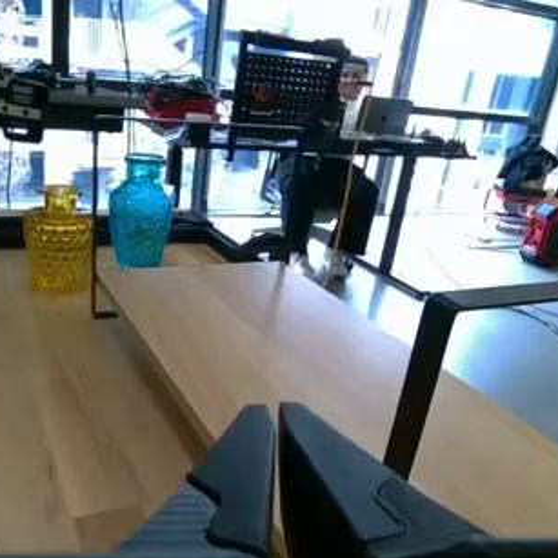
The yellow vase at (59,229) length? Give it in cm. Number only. 11.2
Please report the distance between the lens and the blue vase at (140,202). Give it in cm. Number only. 63.5
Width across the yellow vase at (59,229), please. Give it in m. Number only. 0.065
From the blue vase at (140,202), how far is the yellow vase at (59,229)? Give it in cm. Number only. 9.6
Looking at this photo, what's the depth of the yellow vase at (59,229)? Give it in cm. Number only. 58.9
